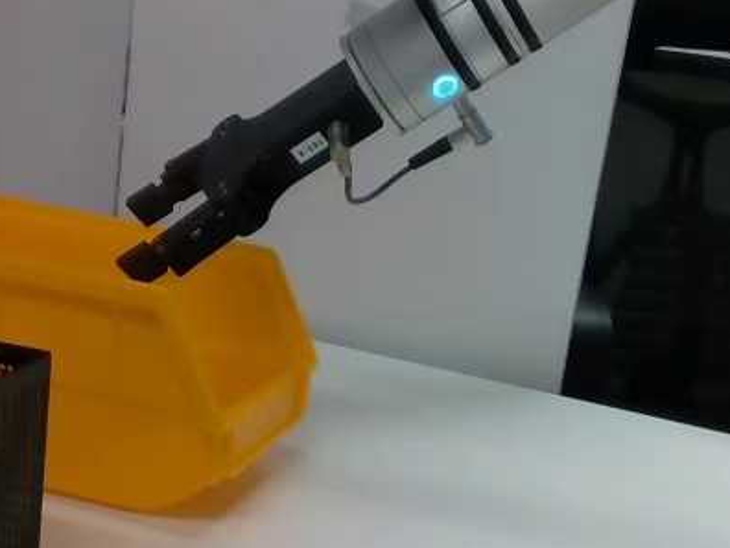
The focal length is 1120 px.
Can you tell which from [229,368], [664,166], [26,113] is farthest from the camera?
[664,166]

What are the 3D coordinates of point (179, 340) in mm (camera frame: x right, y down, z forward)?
(-85, 31, 520)

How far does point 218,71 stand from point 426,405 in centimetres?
32.8

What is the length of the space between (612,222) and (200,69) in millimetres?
1106

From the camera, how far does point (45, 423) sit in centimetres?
44.1

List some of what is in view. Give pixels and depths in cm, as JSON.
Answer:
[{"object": "black office chair", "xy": [729, 190], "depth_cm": 183.4}]

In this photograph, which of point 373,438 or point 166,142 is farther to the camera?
point 166,142

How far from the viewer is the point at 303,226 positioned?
921 mm

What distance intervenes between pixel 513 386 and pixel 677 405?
1.076 meters

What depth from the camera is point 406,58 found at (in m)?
0.542

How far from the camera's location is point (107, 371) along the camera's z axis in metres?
0.537

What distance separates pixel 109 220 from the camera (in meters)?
0.656

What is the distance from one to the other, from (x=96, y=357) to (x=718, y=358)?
1503 millimetres

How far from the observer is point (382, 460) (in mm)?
670

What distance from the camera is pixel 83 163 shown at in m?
0.894

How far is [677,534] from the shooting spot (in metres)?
0.617

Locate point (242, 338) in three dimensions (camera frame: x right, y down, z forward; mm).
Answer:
(-70, 37, 648)
